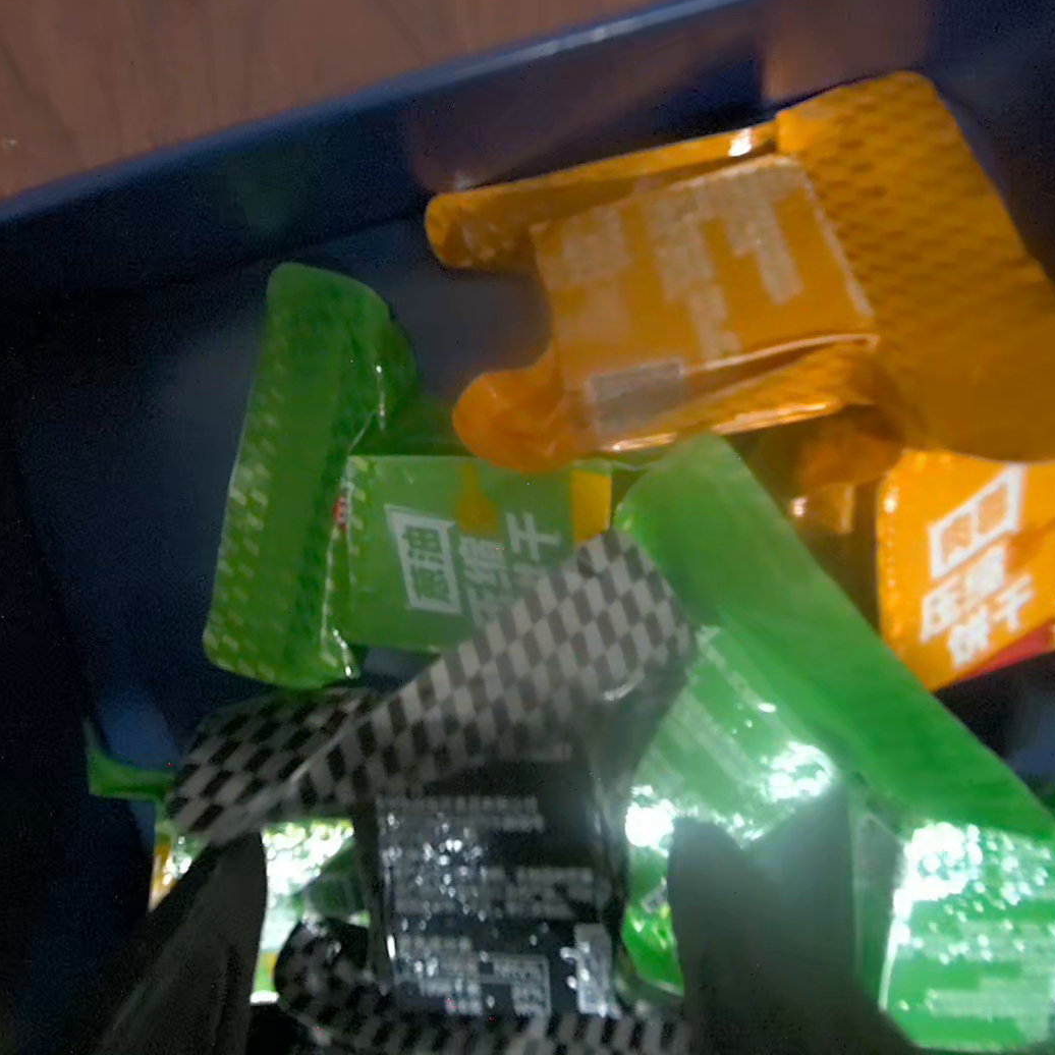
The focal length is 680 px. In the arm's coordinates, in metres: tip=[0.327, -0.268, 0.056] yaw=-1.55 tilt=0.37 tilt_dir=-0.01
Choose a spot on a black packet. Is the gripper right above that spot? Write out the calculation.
Black packet: pixel (493, 934)
Going straight down, the gripper lands at: (476, 840)
Gap right in the image ≈ 0.002 m
Gap up in the image ≈ -0.013 m
Image right, in the arm's axes = (cos(yaw), sin(yaw)) = (cos(-1.55), sin(-1.55)) = (0.021, -1.000)
Image up, in the arm's axes = (-sin(yaw), cos(yaw)) = (1.000, 0.021)
Move = gap right × image right + gap up × image up = 0.002 × (0.021, -1.000) + (-0.013) × (1.000, 0.021) = (-0.013, -0.002) m
New position = tip + move = (0.327, -0.268) + (-0.013, -0.002) = (0.314, -0.270) m
Length of the move = √((-0.013)² + (-0.002)²) = 0.013 m
Lined up (within 0.02 m)? 0.013 < 0.02, so yes
